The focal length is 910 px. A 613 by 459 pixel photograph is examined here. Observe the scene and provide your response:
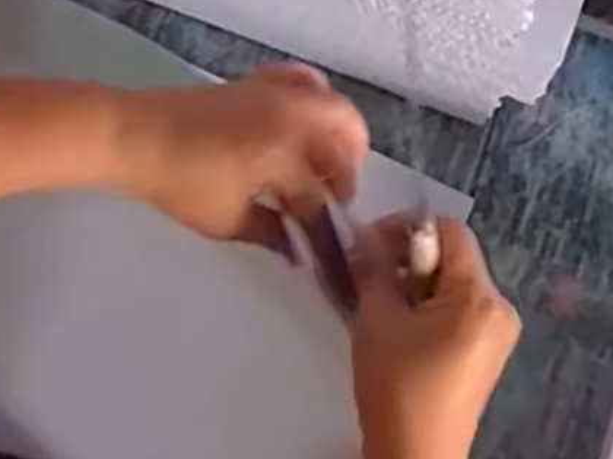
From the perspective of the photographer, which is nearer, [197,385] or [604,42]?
[197,385]

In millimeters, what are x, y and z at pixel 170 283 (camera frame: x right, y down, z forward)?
(-78, 30, 540)

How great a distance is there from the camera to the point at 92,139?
16.54 inches

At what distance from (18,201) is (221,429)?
171 mm

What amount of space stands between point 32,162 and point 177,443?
19.4 cm

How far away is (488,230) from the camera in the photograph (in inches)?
23.44

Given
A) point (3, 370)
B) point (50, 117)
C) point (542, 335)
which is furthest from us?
point (542, 335)

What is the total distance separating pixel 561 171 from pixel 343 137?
0.21 m

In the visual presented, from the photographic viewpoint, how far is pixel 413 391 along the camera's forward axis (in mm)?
386

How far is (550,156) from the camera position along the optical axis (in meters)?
0.61

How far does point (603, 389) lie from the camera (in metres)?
0.57

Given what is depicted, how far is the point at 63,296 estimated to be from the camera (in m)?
0.53

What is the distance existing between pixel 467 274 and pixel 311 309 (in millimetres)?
158

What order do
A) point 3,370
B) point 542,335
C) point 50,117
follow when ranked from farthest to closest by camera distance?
1. point 542,335
2. point 3,370
3. point 50,117

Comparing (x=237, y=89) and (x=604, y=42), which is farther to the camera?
(x=604, y=42)

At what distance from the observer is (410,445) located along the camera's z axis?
0.38m

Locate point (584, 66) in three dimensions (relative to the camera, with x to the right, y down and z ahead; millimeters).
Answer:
(194, -114, 619)

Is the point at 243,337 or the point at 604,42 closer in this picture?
the point at 243,337

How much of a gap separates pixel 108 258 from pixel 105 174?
0.393 feet

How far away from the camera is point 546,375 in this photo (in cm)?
57.7

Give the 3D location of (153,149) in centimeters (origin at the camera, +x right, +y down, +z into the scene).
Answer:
(-7.0, -3.7, 42.5)

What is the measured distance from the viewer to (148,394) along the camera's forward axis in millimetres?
535

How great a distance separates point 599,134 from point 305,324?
24.4 cm
